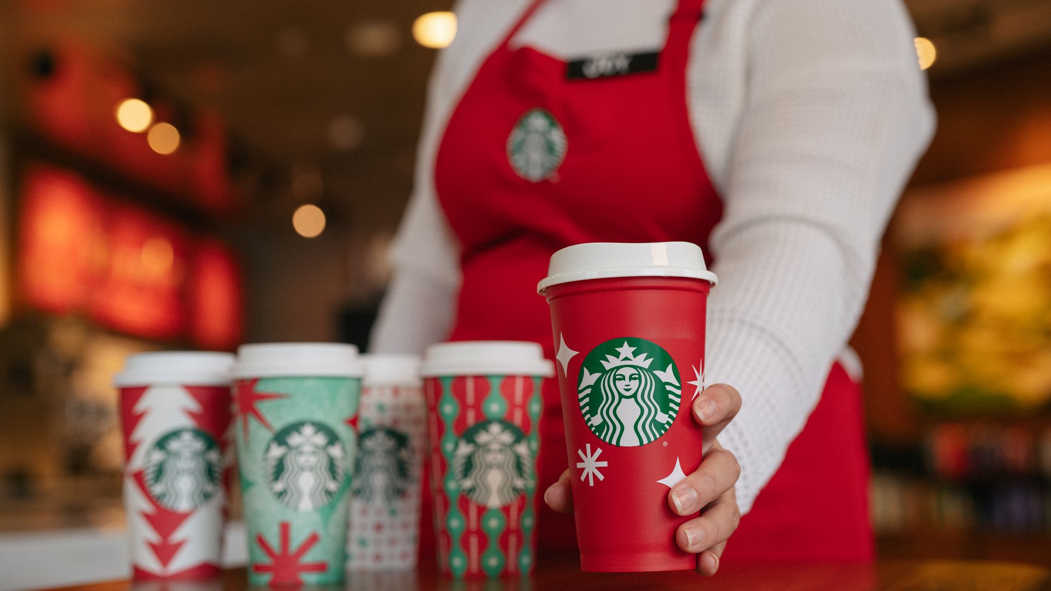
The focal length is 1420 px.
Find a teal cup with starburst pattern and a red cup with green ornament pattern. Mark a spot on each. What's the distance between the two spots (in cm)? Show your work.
Teal cup with starburst pattern: at (296, 456), depth ≈ 92.1 cm
Red cup with green ornament pattern: at (485, 455), depth ≈ 95.0 cm
Offset in the image plane ≈ 12.2 cm
Depth offset = 95.0 - 92.1 = 2.9 cm
Total distance = sqrt(offset in the image plane^2 + depth offset^2) = sqrt(12.2^2 + 2.9^2) = 12.5 cm
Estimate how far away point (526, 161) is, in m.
1.21
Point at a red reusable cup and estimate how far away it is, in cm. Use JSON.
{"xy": [630, 393], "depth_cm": 77.4}
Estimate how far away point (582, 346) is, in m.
0.79
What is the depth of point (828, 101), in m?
1.09
